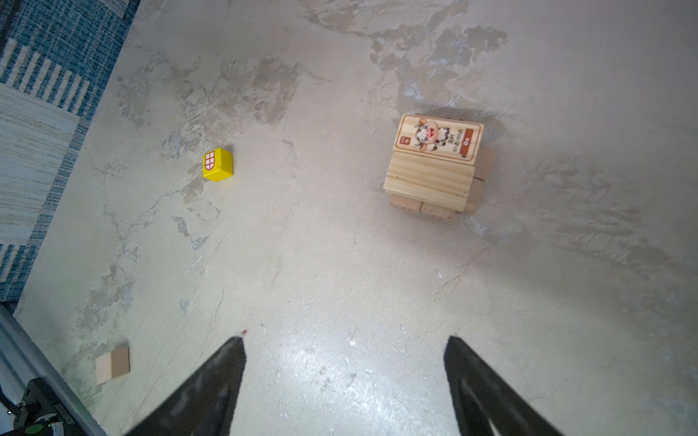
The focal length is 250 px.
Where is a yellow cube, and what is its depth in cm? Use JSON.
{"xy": [219, 158], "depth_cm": 29.3}
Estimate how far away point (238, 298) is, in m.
0.272
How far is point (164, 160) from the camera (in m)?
0.359
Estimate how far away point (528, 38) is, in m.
0.215
